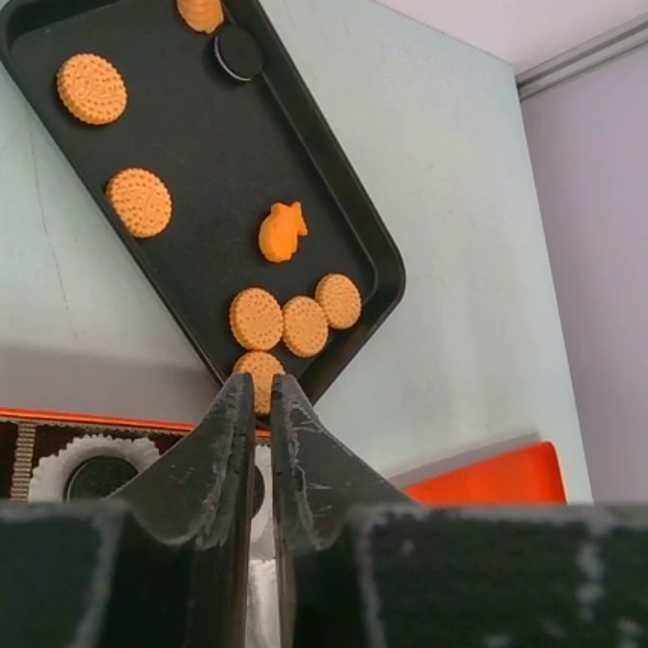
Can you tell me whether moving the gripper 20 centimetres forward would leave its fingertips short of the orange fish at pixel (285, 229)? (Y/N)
Y.

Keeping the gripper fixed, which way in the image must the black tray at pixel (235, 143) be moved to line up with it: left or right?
right

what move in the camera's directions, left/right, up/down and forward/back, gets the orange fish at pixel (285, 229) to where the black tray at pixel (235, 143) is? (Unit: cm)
left: 4.0, up: 7.0 and forward: 0.4

